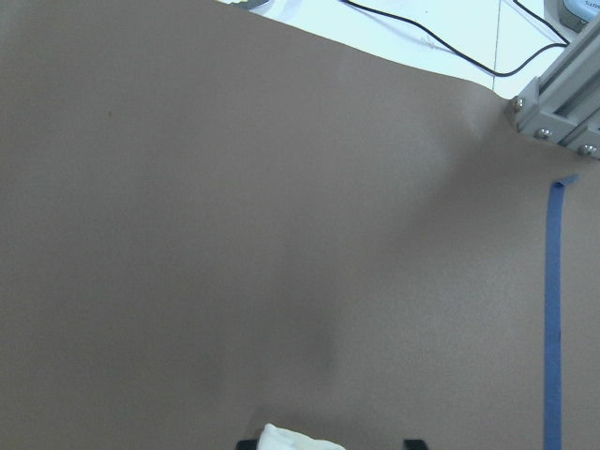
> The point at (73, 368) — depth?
19.4 centimeters
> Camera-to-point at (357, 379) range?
21.4 centimeters
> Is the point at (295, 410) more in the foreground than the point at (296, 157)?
Yep
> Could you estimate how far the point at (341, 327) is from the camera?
22.3 centimeters
